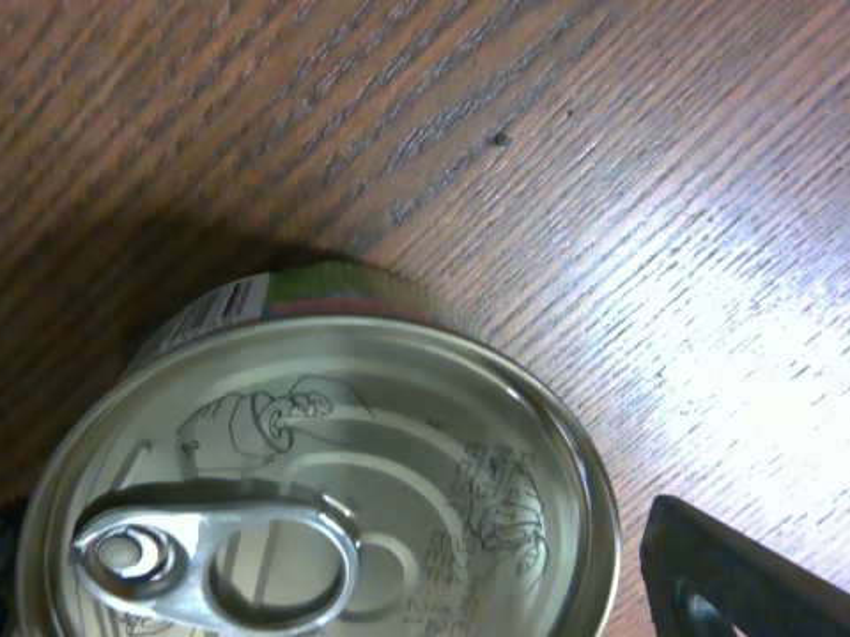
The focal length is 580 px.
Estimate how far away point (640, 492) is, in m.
0.11
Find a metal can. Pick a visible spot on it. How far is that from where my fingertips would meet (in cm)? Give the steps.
Where the fingertips would meet: at (348, 527), depth ≈ 9.5 cm
Metal can: at (316, 388), depth ≈ 6.7 cm
Ahead = object depth − fingertip depth = 6.7 − 9.5 = -2.8 cm
Right of the fingertips ≈ -0.4 cm
Down from the fingertips ≈ -2.6 cm
Straight-line distance = √(ahead² + right² + down²) = √((-2.8)² + (-0.4)² + (-2.6)²) = 3.8 cm
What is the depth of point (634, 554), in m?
0.12
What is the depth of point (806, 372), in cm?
10.7
